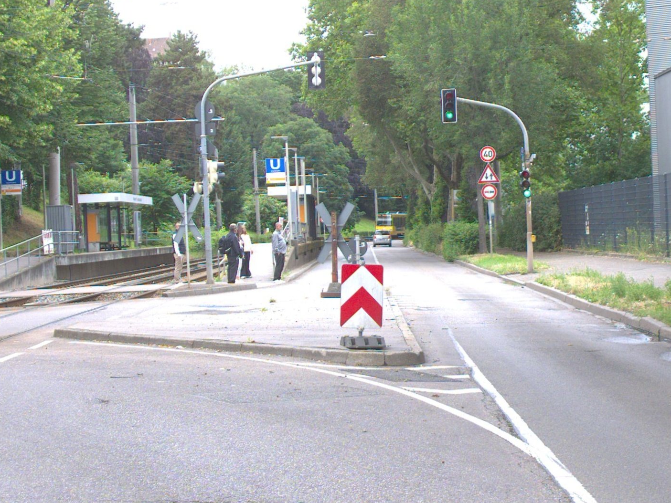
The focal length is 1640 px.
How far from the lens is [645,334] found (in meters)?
23.9

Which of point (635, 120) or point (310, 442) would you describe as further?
point (635, 120)

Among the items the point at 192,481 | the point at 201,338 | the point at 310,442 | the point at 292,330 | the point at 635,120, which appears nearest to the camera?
the point at 192,481

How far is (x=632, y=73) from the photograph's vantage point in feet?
258

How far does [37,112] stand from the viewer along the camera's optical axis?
187 feet

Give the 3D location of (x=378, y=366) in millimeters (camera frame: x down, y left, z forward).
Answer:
(1296, -480, 18481)

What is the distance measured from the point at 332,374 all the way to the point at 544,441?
5.21 meters

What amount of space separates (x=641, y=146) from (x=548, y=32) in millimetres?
13699

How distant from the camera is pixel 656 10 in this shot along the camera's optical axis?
77491 millimetres

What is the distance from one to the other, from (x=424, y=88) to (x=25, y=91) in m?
21.7

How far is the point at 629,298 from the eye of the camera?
29.0 metres

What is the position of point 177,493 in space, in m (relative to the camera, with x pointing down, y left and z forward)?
(1.40, 0.92, 9.57)

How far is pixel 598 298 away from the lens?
31.9 metres

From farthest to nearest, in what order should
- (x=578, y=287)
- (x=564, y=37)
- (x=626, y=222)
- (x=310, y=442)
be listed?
1. (x=564, y=37)
2. (x=626, y=222)
3. (x=578, y=287)
4. (x=310, y=442)

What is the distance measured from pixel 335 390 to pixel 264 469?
5051 millimetres

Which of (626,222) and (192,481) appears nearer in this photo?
(192,481)

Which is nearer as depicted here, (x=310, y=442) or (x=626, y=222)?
(x=310, y=442)

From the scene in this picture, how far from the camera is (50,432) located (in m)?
12.4

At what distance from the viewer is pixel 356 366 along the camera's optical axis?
61.5 ft

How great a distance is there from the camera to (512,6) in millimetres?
65681

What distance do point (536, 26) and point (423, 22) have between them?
4.59 meters

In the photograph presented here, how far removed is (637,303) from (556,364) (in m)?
9.96

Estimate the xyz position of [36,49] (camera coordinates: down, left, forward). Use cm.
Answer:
(-671, 1002, 5489)
